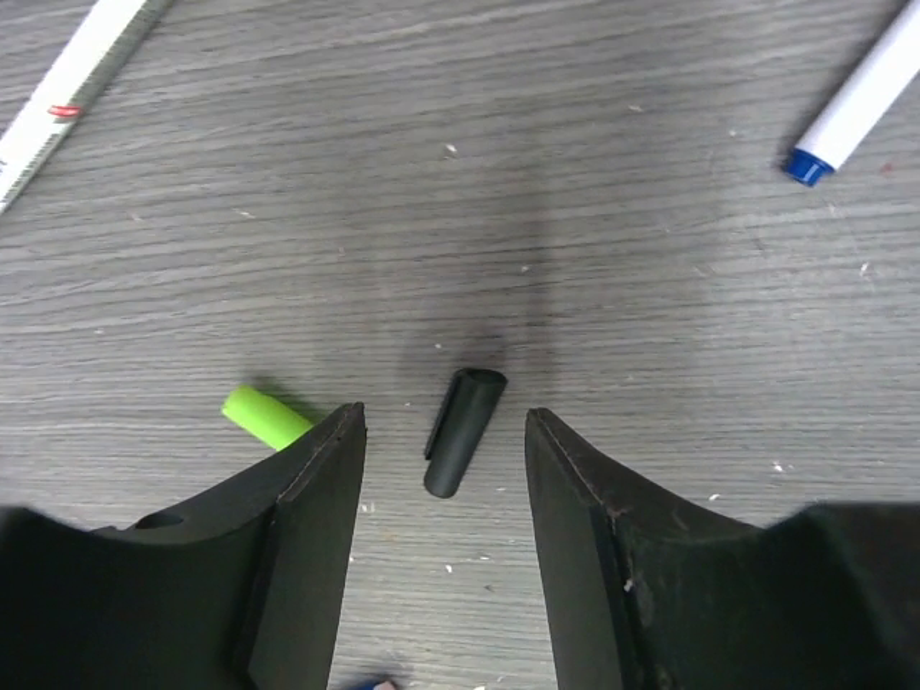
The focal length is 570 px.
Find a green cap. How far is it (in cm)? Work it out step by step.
Pixel: (253, 410)
Edges: (254, 434), (276, 401)
Size in pixels = √((276 − 254)² + (434 − 401)²) = 40 px
Physical size ≈ 1.2 cm
Distance from the camera = focal length × physical size ÷ size in pixels = 570 × 1.2 ÷ 40 = 17.1 cm
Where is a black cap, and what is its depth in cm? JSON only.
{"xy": [470, 401], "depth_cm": 15.4}
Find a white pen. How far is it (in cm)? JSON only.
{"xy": [889, 68], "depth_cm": 11.5}
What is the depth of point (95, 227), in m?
0.169
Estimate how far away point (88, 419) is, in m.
0.195
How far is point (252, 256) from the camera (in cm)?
16.2
